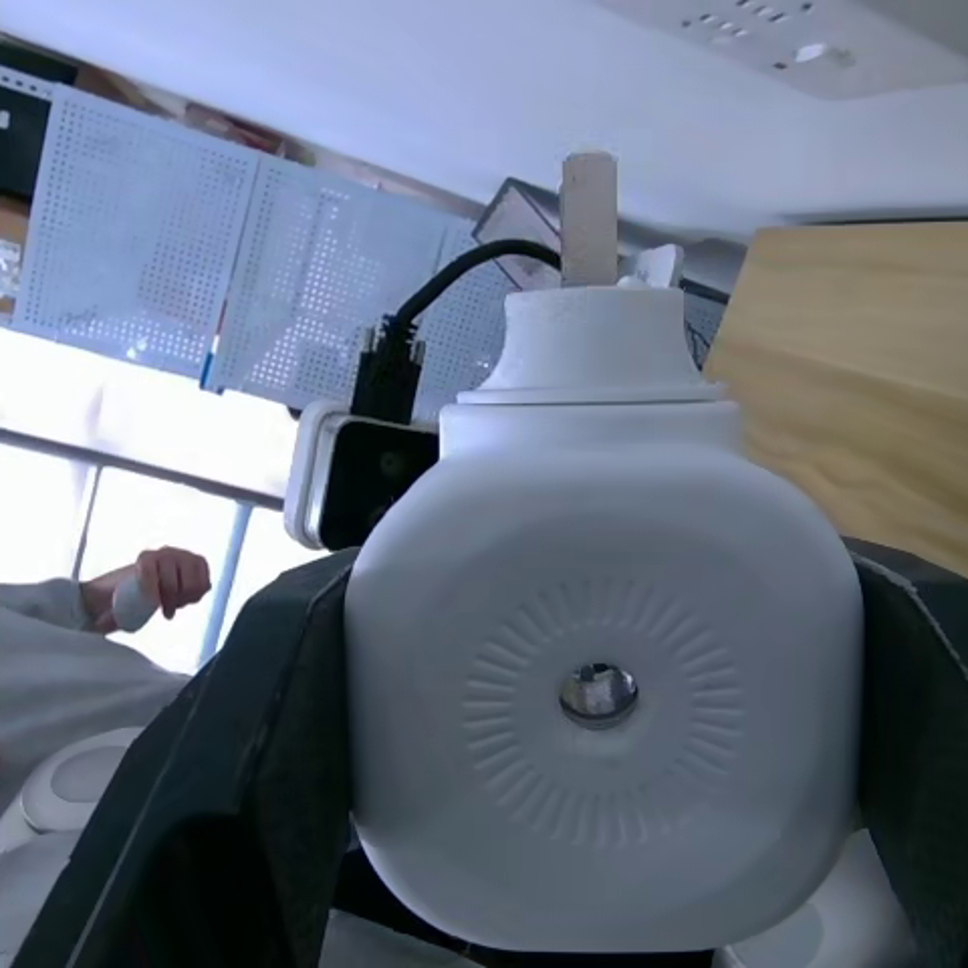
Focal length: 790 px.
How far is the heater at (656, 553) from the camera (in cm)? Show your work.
True span ≈ 5.2 cm
Edges: (359, 553), (848, 553)
Span in pixels = 848 - 359 = 489 px
Depth = focal length · true span / span in pixels = 790 · 5.2 / 489 = 8.4 cm
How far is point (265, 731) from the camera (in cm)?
6.2
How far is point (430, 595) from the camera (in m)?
0.08
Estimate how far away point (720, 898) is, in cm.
8.3
